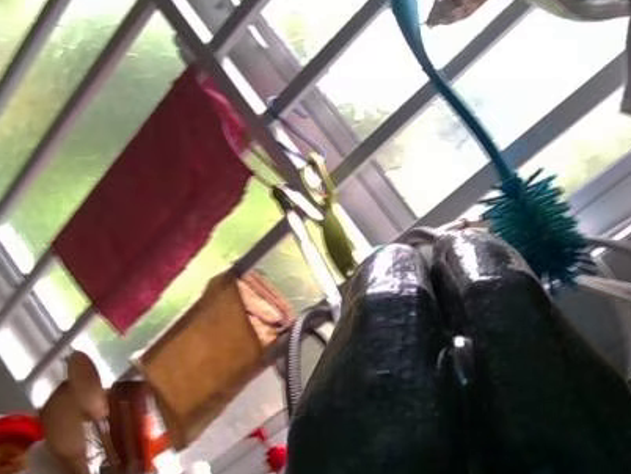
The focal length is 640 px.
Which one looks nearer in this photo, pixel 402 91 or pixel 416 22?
pixel 416 22

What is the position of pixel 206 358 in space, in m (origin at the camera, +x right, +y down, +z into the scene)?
(-0.131, 0.147, 0.752)

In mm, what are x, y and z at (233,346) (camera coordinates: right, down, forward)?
(-97, 129, 733)

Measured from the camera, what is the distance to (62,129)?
85.2cm

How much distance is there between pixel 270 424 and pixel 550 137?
43.4 cm

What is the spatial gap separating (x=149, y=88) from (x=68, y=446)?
0.44 meters

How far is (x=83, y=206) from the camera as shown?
81.5cm

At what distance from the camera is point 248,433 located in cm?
72.0

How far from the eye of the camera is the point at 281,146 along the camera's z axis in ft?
2.14

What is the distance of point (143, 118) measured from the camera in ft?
2.66

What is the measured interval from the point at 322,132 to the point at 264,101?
0.08 m

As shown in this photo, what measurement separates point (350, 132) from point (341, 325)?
611 millimetres

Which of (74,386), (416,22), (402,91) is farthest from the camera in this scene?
(74,386)

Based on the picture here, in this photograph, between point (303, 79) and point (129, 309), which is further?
point (129, 309)

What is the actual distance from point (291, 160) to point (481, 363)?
0.59 metres

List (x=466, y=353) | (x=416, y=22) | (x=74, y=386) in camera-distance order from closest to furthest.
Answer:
1. (x=466, y=353)
2. (x=416, y=22)
3. (x=74, y=386)

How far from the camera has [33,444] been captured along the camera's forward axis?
2.545 ft

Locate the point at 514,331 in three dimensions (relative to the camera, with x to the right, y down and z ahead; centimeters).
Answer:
(2.1, 1.0, 6.5)

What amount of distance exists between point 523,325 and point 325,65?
2.009ft

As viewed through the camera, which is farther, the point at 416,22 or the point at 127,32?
the point at 127,32

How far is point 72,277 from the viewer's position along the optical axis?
0.84 m

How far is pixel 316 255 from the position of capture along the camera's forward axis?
618 millimetres

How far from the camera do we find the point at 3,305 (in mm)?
926
